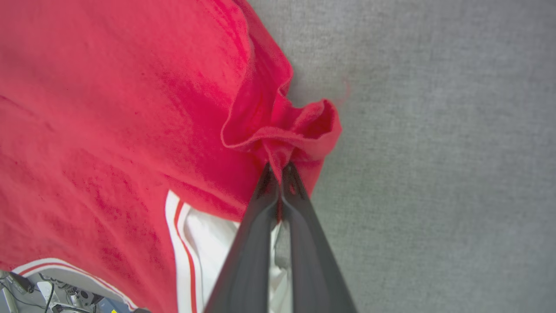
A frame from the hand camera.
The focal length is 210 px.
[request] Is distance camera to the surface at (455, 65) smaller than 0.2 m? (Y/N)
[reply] Y
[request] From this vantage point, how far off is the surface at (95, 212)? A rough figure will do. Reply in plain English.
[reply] The camera is 0.16 m from the surface at (95, 212).
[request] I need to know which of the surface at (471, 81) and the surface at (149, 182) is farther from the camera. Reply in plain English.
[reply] The surface at (149, 182) sits farther back.
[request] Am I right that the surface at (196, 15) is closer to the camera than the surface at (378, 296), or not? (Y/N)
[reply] Y
